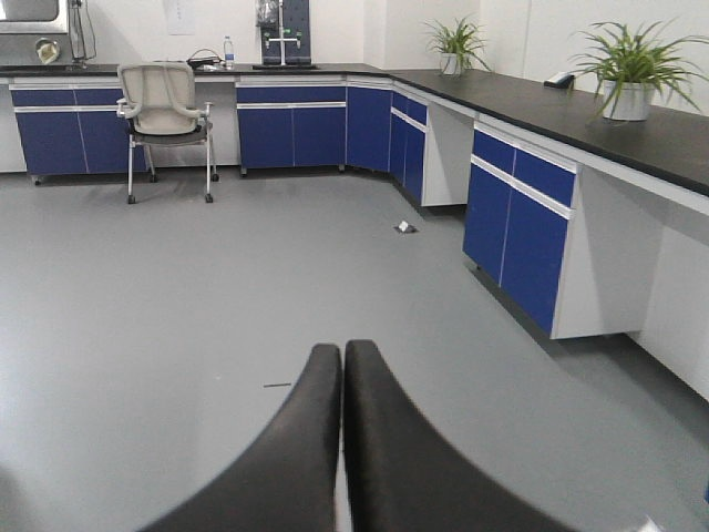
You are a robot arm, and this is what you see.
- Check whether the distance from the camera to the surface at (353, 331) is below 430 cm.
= Yes
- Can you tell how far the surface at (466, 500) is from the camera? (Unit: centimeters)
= 6.3
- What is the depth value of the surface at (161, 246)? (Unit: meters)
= 2.799
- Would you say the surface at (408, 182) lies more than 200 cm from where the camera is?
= Yes
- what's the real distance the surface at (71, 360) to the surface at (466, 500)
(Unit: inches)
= 81.0
